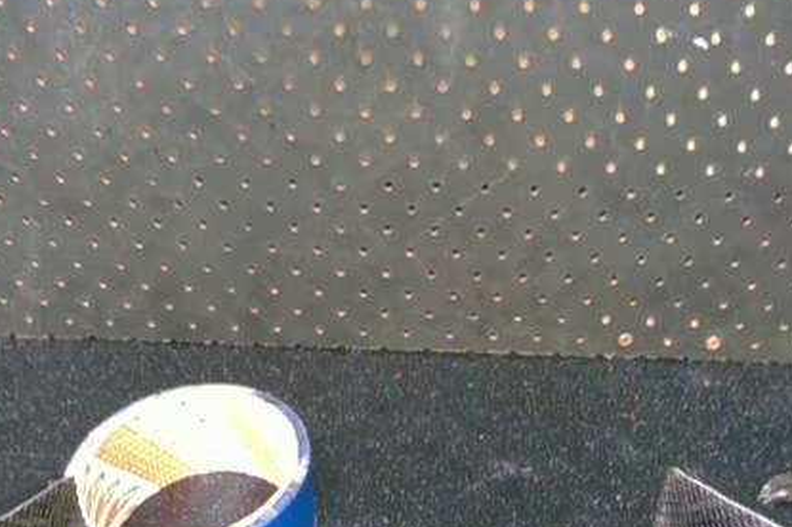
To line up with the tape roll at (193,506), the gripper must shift left.
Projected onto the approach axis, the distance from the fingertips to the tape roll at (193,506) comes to 10.2 centimeters.
